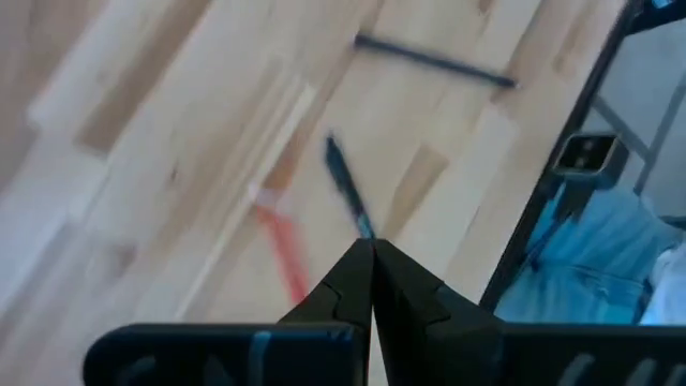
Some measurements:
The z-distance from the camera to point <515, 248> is thirty-three centimetres.
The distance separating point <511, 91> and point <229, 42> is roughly twenty-five centimetres.
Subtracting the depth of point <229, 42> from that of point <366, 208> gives five centimetres.
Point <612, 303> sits sixty-three centimetres from the camera.
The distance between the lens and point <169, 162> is twenty-two centimetres.
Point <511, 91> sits thirty-two centimetres from the camera.
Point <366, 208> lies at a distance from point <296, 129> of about eight centimetres.
